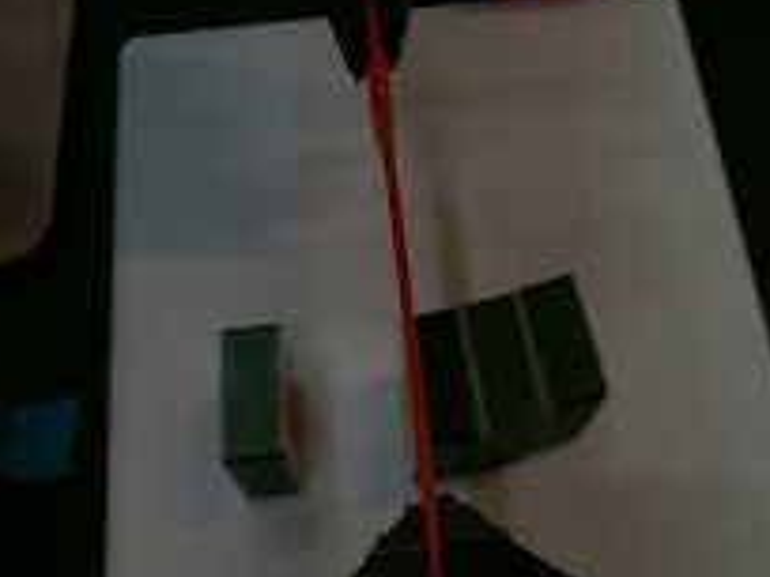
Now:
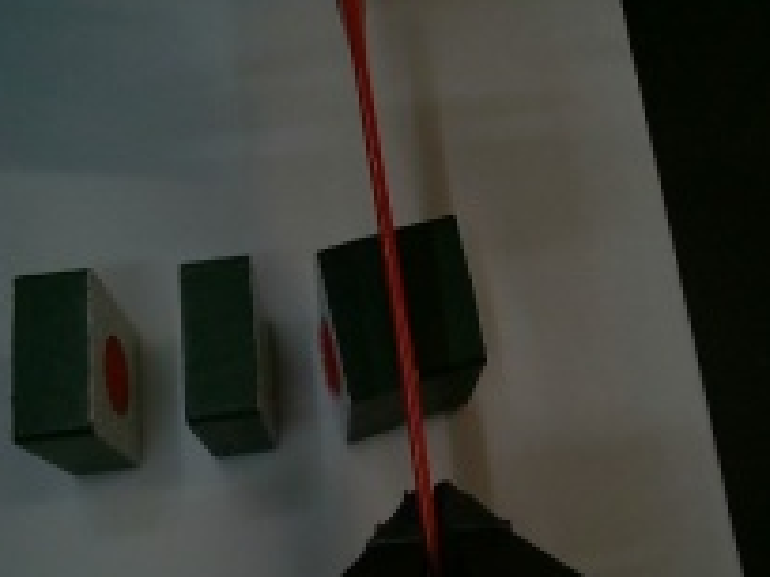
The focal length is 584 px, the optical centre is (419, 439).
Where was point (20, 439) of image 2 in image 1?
[226, 461]
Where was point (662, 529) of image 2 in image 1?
[762, 559]
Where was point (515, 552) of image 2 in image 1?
on the gripper
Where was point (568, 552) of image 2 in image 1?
out of view
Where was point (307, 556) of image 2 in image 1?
hidden
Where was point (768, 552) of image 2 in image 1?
out of view
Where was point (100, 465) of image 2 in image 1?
[272, 490]
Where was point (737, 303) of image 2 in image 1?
out of view
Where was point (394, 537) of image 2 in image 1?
on the gripper
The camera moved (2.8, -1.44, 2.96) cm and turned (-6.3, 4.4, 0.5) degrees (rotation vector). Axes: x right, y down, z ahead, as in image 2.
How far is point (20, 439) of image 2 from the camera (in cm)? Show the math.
In image 1: (226, 461)
Lens distortion: small
Corrected for the turn = (226, 461) rotated by (6.3, -4.4, -0.5) degrees = (174, 398)
Parallax in x = 174 - 20 = 154 px
Pixels from centre = 174 - 419 = -245 px
Depth = (focal length * move right - pixels from centre * move ahead) / parallax = (584 * 2.8 - (-245) * 2.96) / 154 = (1635.2 - (-725.2)) / 154 = 2360.4 / 154 = 15.3 cm
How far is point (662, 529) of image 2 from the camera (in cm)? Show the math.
In image 1: (762, 559)
Lens distortion: small, but non-square pixels can throw off triangulation
Depth by eye ≈ 19.3 cm
